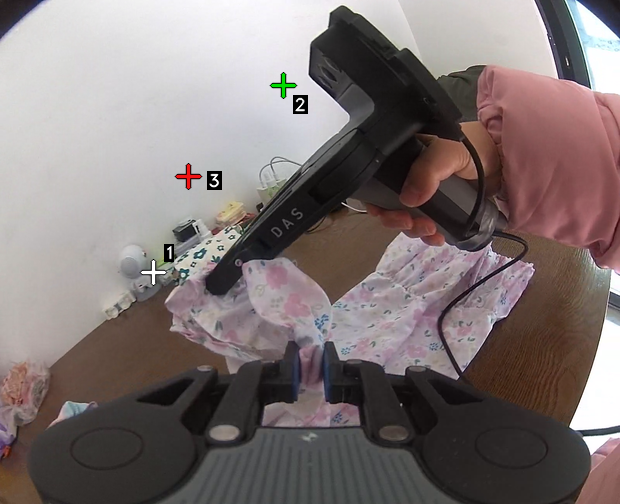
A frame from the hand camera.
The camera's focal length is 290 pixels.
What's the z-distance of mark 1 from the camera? 25.1 inches.
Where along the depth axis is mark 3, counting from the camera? 26.0 inches.
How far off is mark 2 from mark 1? 24.9 inches.
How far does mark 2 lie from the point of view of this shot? 27.6 inches.
